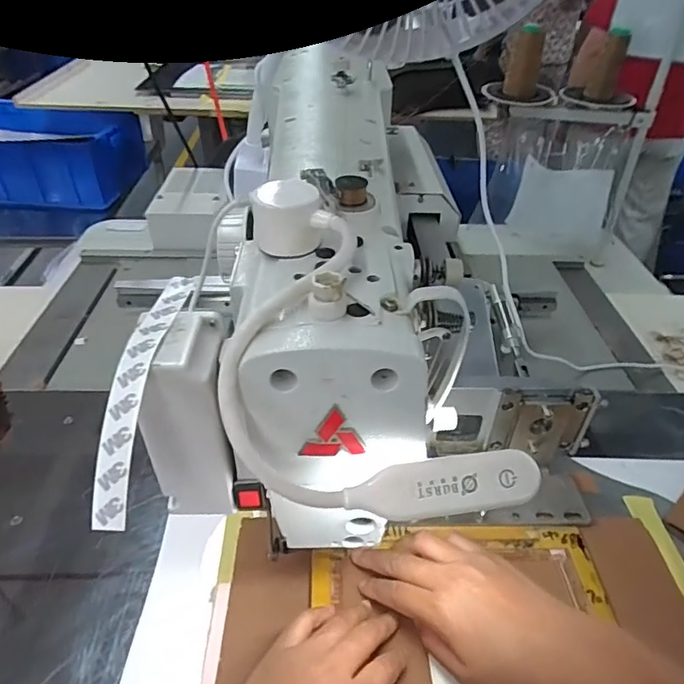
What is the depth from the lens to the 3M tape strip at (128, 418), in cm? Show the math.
Edges: (168, 282), (96, 530)
Physical size parallel to the image plane ≈ 12.9 cm
Size in the image = √((168 − 96)² + (530 − 282)²) = 258 px
Focal length ≈ 520 px
Depth = focal length × physical size ÷ size in the image = 520 × 12.9 ÷ 258 = 26.0 cm
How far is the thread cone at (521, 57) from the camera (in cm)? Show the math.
Edges: (528, 24), (518, 101)
Physical size parallel to the image plane ≈ 13.4 cm
Size in the image = √((528 − 518)² + (101 − 24)²) = 78 px
Depth = focal length × physical size ÷ size in the image = 520 × 13.4 ÷ 78 = 89.3 cm
